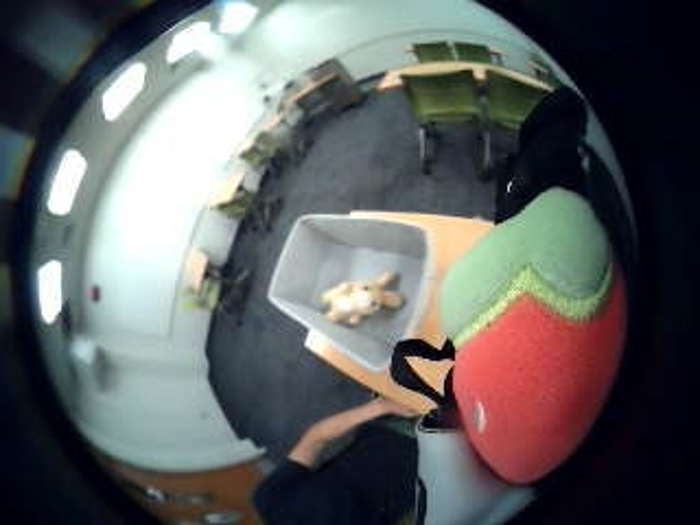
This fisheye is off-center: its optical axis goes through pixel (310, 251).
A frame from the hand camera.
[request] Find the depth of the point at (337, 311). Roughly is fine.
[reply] Roughly 35 centimetres.
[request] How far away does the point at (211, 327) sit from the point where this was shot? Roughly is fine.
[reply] The depth is 225 centimetres.
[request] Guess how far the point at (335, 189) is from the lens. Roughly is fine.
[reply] Roughly 170 centimetres.
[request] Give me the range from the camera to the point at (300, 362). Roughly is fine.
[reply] The camera is 122 centimetres from the point at (300, 362).
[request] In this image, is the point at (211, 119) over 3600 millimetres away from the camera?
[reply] No.
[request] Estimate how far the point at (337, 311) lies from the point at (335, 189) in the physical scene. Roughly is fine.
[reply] Around 157 centimetres.
